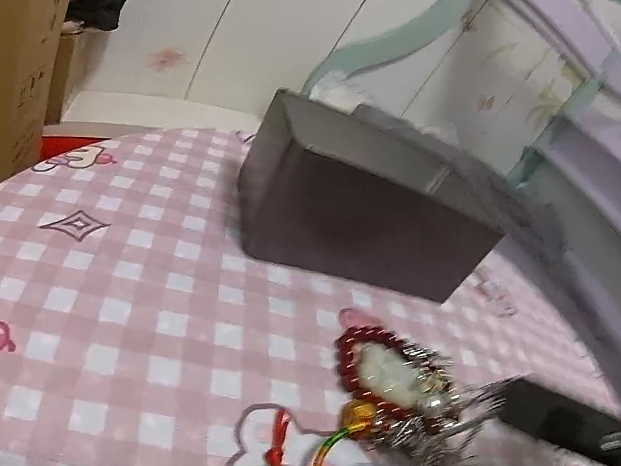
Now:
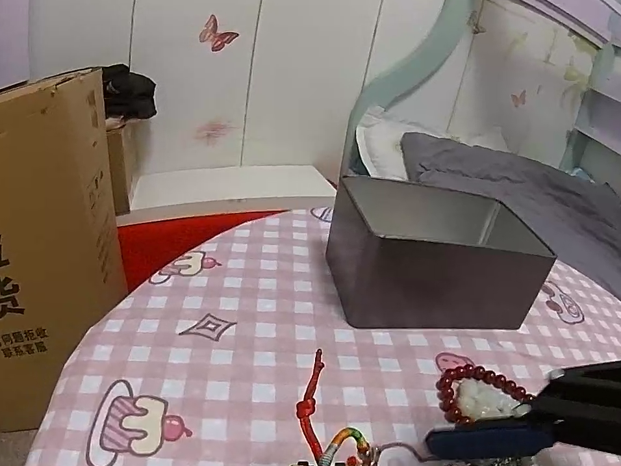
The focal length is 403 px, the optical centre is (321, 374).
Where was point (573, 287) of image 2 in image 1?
[505, 280]
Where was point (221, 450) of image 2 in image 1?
[44, 375]
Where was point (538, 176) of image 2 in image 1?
[483, 177]
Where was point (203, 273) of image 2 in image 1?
[93, 168]
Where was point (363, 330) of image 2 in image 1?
[258, 262]
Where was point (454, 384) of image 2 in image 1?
[357, 346]
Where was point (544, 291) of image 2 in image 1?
[475, 274]
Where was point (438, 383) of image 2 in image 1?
[337, 341]
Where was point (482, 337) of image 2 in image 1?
[398, 302]
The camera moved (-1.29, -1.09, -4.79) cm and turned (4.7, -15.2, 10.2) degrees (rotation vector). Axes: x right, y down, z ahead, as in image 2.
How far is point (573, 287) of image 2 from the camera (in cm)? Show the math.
Same point in image 1: (505, 280)
Lens distortion: too large to triangulate
Depth by eye ≈ 35.6 cm
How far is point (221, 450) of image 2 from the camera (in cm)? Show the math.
Same point in image 1: (44, 375)
Lens distortion: too large to triangulate
Depth by eye ≈ 18.2 cm
